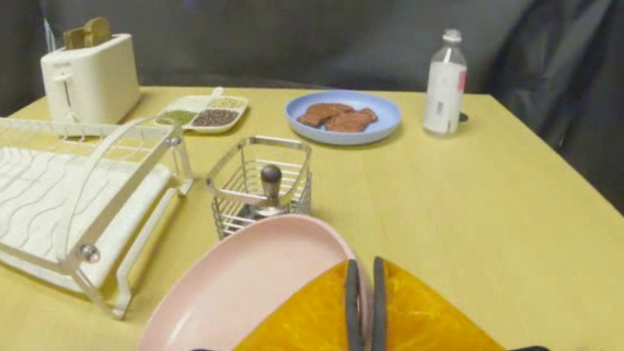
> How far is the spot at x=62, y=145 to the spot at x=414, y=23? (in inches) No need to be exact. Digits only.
33
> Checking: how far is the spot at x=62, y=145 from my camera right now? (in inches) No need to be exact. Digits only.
22
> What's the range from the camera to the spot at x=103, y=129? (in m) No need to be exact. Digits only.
0.45
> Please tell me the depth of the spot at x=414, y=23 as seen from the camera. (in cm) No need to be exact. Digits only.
77
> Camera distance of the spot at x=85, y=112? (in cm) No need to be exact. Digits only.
55
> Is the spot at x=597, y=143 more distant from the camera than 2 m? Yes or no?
no
